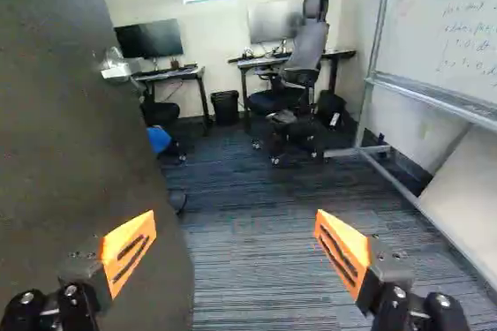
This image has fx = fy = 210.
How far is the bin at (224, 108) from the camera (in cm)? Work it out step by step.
Real size ≈ 31.7 cm
Edges: (214, 108), (237, 108)
Apparent size = 237 − 214 = 23 px
Depth = focal length × real size ÷ apparent size = 210 × 31.7 ÷ 23 = 289.4 cm
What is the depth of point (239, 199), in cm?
155.1
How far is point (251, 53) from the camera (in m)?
2.62
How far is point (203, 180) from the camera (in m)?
1.81
